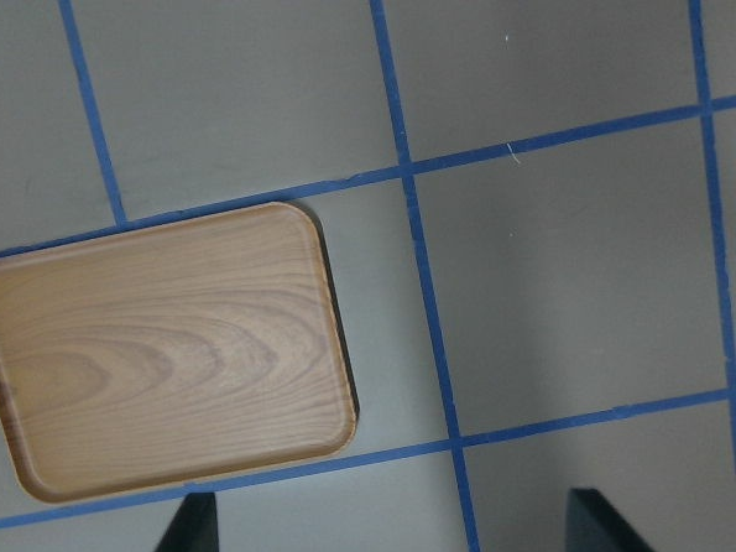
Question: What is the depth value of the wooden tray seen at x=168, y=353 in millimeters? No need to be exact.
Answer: Looking through the camera, the wooden tray seen at x=168, y=353 is about 498 mm away.

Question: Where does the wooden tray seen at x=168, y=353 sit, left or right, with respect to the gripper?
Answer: In this image, the wooden tray seen at x=168, y=353 sits on the gripper's left.

